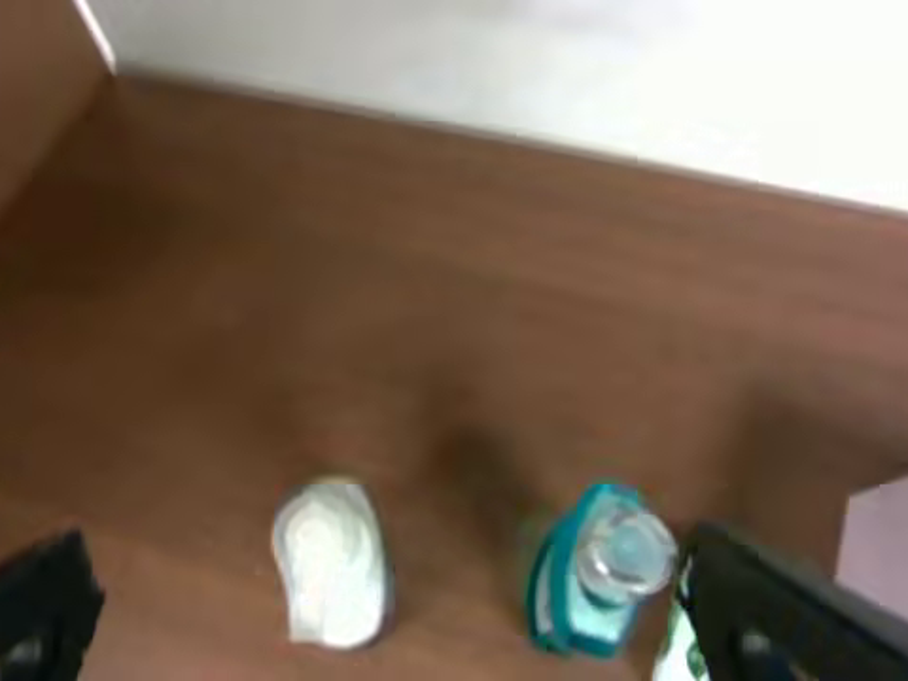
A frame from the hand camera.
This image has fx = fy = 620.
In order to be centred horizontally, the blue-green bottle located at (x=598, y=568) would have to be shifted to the left.
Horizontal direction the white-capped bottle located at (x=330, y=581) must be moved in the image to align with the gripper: right.
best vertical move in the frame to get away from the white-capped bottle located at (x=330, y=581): up
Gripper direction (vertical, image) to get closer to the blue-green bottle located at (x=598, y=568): down.
